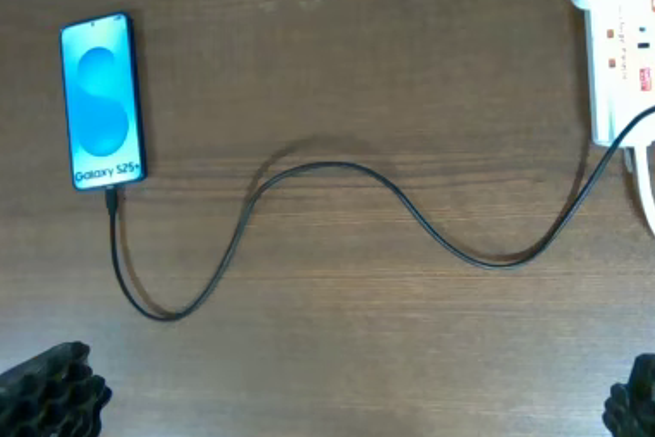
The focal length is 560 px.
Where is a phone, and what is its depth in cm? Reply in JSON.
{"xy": [98, 43], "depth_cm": 52.1}
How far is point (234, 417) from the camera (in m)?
0.48
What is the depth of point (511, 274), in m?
0.44
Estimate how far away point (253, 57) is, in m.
0.50
